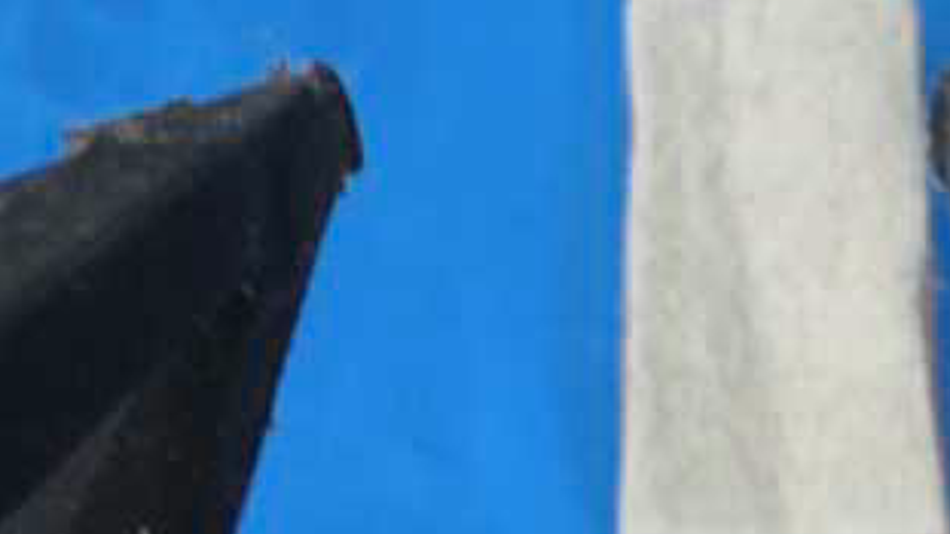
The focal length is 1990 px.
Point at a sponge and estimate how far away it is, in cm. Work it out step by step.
Location: (780, 288)
Endpoints: (624, 283), (930, 283)
Size in the image = 930 - 624 = 306 px
Actual size: about 5.3 cm
Depth = focal length * actual size / size in the image = 1990 * 5.3 / 306 = 34.5 cm
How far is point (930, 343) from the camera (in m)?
0.342
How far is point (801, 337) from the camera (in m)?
0.343
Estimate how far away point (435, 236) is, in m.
0.383
